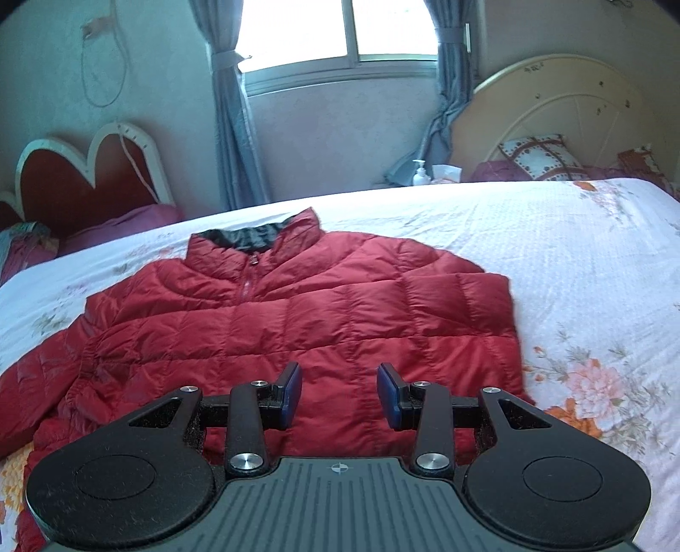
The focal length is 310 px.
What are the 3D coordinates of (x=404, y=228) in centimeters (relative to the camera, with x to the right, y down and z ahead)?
(8.9, -9.0, 42.2)

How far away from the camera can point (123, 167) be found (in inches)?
44.53

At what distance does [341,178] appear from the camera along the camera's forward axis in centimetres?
136.2

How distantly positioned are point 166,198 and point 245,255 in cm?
119.5

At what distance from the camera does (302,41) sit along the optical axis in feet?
3.305

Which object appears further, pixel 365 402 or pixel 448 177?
pixel 448 177

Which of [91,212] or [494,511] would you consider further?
[91,212]

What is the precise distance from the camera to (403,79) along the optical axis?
1.098 m

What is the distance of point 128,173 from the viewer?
1154 millimetres

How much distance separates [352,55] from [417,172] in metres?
0.580

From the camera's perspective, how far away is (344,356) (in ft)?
0.776

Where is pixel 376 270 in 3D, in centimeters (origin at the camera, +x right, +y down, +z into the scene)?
(3.8, -2.5, 32.6)

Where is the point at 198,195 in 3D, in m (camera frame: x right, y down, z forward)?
(-0.647, -0.454, 1.326)

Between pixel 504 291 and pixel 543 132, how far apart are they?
1.411 metres

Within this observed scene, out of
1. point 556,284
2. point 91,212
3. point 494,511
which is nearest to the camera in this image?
point 494,511

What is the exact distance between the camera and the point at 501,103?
1076 millimetres

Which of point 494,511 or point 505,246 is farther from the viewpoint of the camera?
point 505,246

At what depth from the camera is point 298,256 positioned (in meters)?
0.354

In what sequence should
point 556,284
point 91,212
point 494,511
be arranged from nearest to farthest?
point 494,511 < point 556,284 < point 91,212

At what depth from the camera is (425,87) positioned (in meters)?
1.115

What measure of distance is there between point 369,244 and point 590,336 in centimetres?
26.9

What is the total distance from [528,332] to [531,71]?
4.669 ft

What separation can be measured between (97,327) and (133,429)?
0.347 meters
